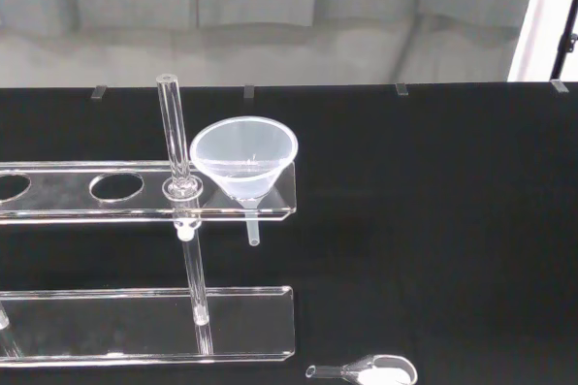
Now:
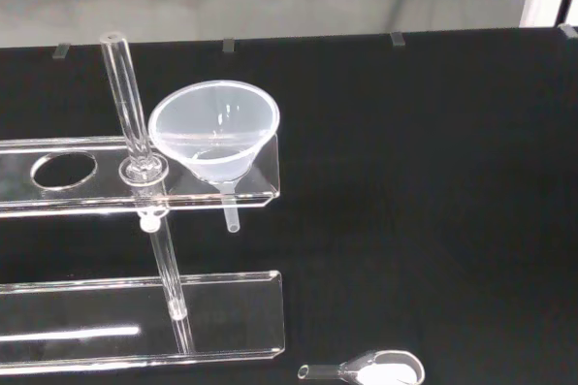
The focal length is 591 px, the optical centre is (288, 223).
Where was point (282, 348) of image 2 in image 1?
[292, 352]
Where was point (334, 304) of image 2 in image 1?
[338, 317]
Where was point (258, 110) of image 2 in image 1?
[279, 141]
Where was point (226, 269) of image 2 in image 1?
[244, 284]
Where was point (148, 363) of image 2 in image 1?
[173, 360]
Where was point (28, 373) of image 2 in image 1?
[69, 366]
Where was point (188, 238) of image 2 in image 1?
[210, 256]
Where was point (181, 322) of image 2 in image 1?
[203, 327]
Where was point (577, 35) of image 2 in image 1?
[566, 90]
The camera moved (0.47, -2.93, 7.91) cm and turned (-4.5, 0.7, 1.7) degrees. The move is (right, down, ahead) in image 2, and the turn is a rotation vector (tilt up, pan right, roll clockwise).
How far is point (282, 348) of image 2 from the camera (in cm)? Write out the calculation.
Same point in image 1: (292, 352)
Lens distortion: small
Corrected for the turn = (292, 352) rotated by (4.5, -0.7, -1.7) degrees = (288, 304)
Shift in y = 304 - 348 = -44 px
Pixels from centre = 304 - 223 = 81 px
Depth = (focal length * move down - pixels from centre * move ahead) / shift = (591 * (-2.93) - 81 * 7.91) / (-44) = (-1731.63 - 640.71) / (-44) = -2372.34 / (-44) = 53.9 cm
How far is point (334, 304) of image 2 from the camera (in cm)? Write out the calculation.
Same point in image 1: (338, 317)
Lens distortion: small
Corrected for the turn = (338, 317) rotated by (4.5, -0.7, -1.7) degrees = (332, 268)
Shift in y = 268 - 304 = -36 px
Pixels from centre = 268 - 223 = 45 px
Depth = (focal length * move down - pixels from centre * move ahead) / shift = (591 * (-2.93) - 45 * 7.91) / (-36) = (-1731.63 - 355.95) / (-36) = -2087.58 / (-36) = 58.0 cm
